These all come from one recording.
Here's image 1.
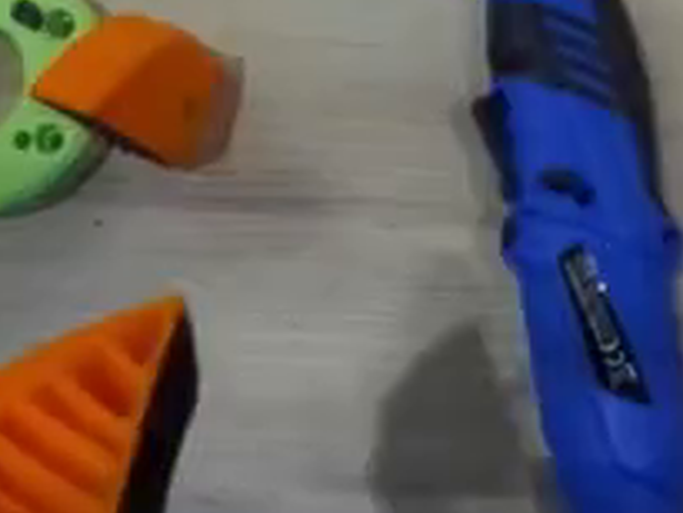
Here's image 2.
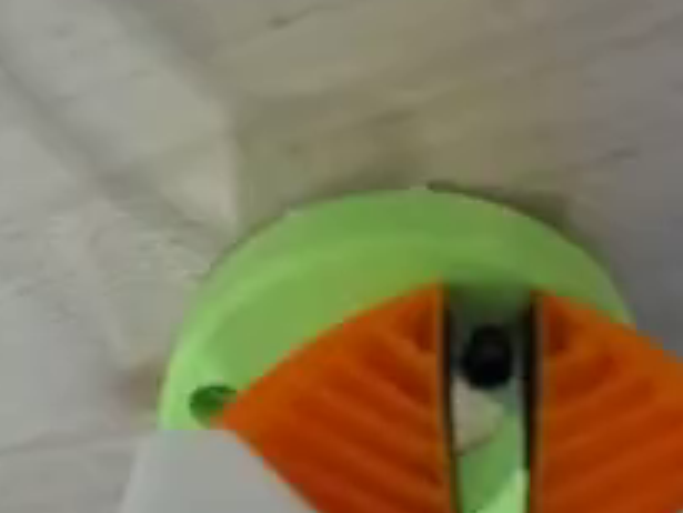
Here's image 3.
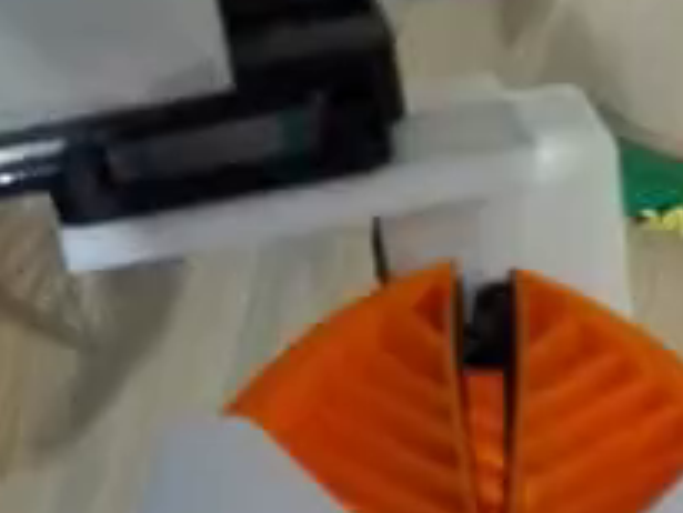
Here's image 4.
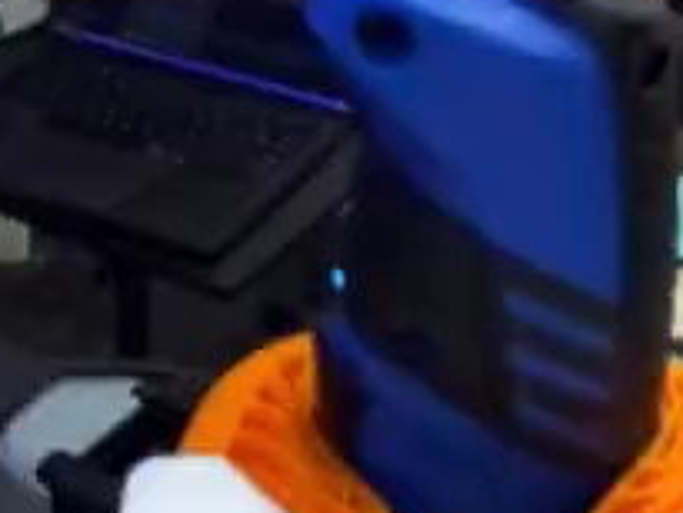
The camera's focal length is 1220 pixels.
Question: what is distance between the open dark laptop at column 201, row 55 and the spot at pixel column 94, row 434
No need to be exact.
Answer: Approximately 648 mm.

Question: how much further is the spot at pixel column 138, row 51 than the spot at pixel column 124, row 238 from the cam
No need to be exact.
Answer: Approximately 201 mm.

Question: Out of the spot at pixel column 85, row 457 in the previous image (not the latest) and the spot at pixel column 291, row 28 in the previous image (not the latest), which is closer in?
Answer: The spot at pixel column 291, row 28 in the previous image (not the latest).

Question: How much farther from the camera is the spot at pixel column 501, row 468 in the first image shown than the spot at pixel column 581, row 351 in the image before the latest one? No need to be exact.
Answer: 215 mm.

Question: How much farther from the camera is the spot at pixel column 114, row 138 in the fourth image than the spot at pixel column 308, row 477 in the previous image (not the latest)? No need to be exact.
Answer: 764 mm.

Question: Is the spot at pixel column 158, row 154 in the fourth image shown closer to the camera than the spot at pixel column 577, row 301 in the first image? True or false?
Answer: False.

